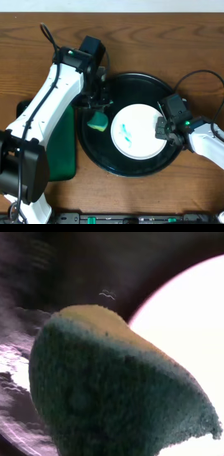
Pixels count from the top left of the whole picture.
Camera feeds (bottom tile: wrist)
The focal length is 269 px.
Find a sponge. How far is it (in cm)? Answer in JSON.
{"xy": [113, 405], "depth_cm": 6.6}
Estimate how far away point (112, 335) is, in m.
0.068
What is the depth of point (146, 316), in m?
0.197
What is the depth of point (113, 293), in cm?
18.3
